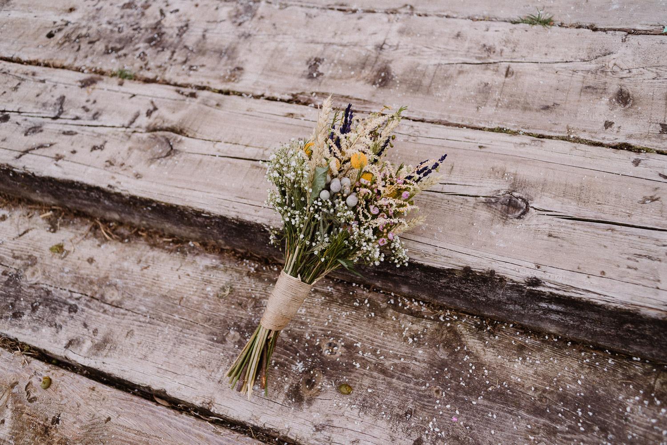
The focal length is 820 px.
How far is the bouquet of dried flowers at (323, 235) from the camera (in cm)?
96.2
